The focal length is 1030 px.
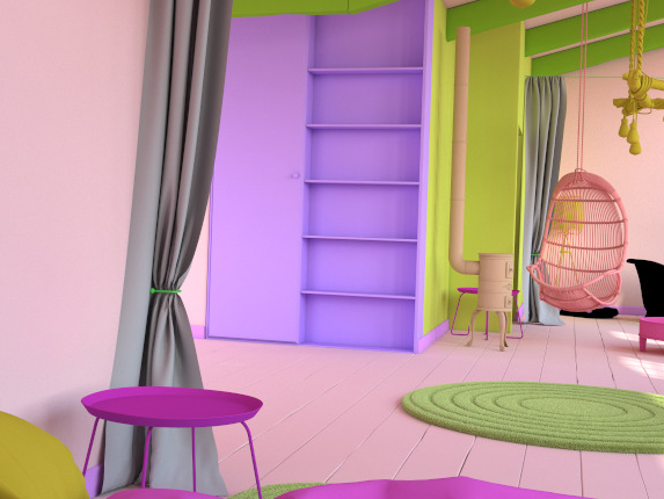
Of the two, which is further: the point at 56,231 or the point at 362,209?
the point at 362,209

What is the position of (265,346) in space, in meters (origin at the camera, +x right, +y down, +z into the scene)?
(-0.55, 0.81, 8.60)

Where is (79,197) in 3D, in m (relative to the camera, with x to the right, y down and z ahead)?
(-0.90, -0.18, 3.62)

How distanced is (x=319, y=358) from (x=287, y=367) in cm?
62

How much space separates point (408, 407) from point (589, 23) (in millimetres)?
6825

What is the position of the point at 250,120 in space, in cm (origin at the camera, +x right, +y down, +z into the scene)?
(-70, -111, 879)

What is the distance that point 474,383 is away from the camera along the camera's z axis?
22.0 feet

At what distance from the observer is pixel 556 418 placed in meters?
5.66

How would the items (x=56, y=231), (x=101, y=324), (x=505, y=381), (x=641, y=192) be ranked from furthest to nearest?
(x=641, y=192) → (x=505, y=381) → (x=101, y=324) → (x=56, y=231)

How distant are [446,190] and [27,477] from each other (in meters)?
8.23

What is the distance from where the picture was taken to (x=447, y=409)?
227 inches

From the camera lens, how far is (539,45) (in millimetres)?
11459

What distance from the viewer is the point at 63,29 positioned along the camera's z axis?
11.3ft

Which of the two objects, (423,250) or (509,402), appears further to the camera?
(423,250)

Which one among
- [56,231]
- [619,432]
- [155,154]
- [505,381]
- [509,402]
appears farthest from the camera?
[505,381]

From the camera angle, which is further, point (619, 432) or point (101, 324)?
point (619, 432)

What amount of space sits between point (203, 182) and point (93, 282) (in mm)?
694

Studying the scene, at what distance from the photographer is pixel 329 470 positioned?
14.5 feet

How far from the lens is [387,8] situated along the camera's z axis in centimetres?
877

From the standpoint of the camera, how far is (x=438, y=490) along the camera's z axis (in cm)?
231

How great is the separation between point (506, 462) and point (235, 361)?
10.6 ft

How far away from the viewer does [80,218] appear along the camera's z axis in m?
3.63

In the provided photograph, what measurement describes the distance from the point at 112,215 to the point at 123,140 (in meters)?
0.30
